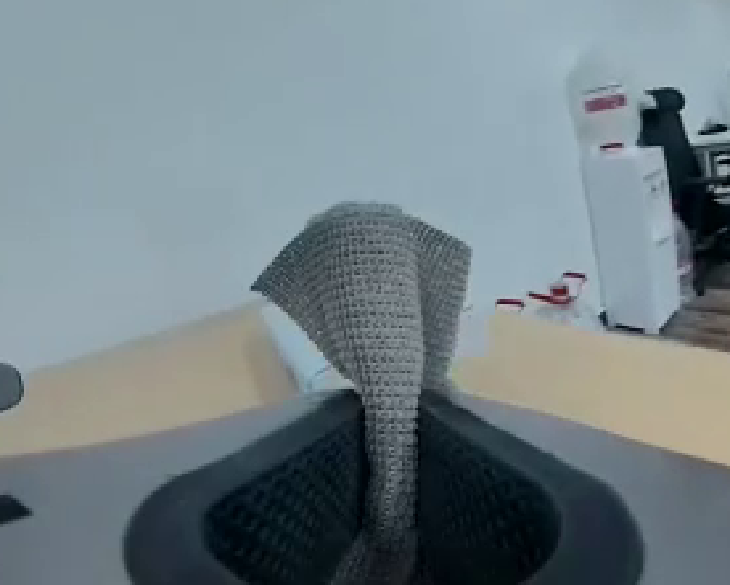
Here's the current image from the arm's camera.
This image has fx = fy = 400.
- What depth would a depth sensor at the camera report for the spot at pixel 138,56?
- 89.1 centimetres
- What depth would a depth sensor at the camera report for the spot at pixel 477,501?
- 8.2 centimetres
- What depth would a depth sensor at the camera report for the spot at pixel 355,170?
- 121.2 centimetres
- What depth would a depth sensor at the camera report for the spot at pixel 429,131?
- 131.2 centimetres
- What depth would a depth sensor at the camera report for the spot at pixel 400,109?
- 125.2 centimetres
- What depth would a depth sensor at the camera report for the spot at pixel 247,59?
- 101.9 centimetres
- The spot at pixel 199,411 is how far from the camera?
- 56.4 centimetres
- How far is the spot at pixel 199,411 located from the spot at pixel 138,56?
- 93.8 centimetres
